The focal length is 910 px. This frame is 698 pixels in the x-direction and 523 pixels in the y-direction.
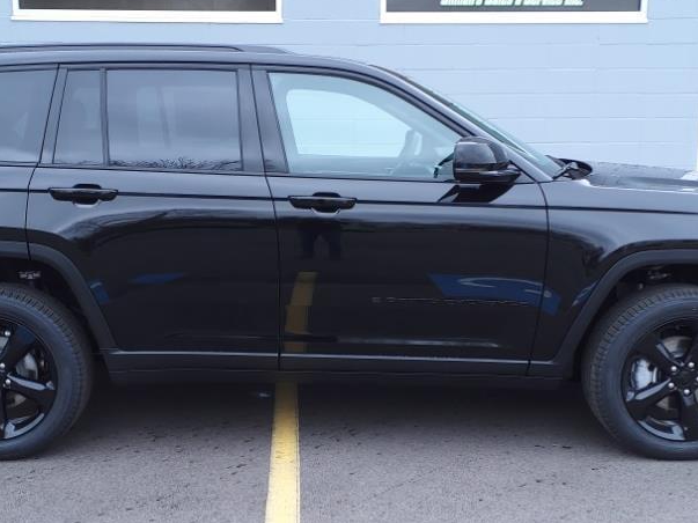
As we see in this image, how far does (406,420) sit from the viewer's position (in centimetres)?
471

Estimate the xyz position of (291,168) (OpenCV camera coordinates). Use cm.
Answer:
(-26, -42, 414)

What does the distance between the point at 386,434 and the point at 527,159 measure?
4.90ft

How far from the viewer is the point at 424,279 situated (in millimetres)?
4072

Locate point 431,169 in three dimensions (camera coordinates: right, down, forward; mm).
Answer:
(372, -416, 4189)

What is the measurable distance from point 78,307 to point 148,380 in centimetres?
48

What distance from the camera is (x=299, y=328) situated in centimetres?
412

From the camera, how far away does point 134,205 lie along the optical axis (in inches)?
158

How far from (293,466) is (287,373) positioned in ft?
1.42

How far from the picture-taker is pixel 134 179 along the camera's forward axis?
4039 millimetres

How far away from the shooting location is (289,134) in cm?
419

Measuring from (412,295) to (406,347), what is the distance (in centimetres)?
25

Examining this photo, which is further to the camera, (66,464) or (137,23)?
(137,23)

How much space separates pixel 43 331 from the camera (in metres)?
4.03

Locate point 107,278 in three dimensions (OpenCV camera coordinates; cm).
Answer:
(-108, 8, 403)

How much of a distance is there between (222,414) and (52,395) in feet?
3.27

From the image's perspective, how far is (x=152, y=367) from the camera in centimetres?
417

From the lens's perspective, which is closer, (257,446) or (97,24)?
(257,446)

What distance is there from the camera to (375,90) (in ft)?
13.9

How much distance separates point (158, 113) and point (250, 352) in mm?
1174
